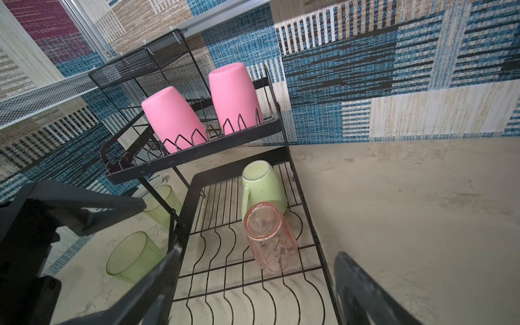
Is the pink cup near 233,93 within a radius of 200 millimeters around the gripper fingertips? Format: JSON -> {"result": false}
Is the gripper going to be short of the green mug even after moving 100 millimeters in the direction it points? Format: JSON -> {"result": true}
sideways move needed to align with the green mug (millimetres)? Format: JSON Use signs: + is right. -> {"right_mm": 8}
